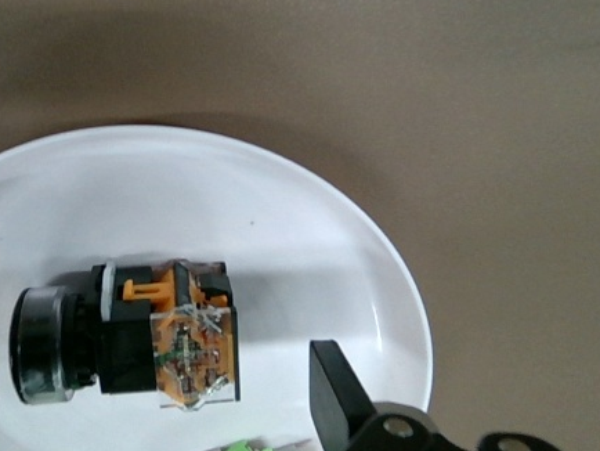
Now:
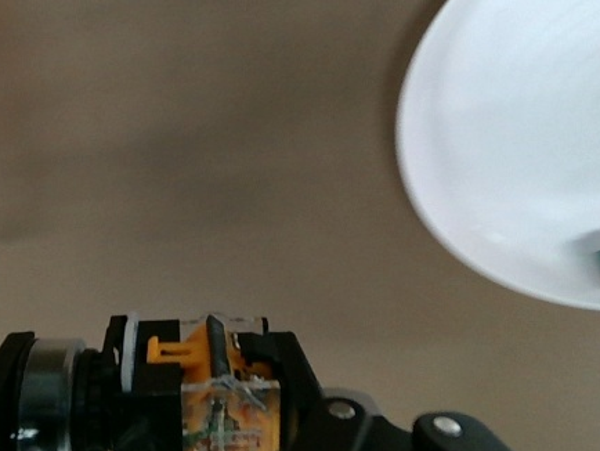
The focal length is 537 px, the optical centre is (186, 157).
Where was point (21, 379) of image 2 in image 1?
on the gripper
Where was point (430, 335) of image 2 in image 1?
out of view
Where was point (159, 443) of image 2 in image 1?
moved
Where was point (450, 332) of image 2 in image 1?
out of view
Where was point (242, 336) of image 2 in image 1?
on the gripper
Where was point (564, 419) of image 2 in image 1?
out of view
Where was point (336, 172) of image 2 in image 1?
out of view
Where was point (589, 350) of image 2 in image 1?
out of view
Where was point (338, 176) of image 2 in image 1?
out of view
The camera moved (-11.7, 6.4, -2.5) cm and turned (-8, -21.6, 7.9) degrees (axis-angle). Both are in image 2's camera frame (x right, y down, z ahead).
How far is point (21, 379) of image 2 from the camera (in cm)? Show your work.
In image 1: it moves with the camera, so can't triangulate
Depth by eye ≈ 13.1 cm
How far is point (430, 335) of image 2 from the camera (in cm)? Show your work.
In image 1: out of view, so can't triangulate
Depth by eye ≈ 29.7 cm
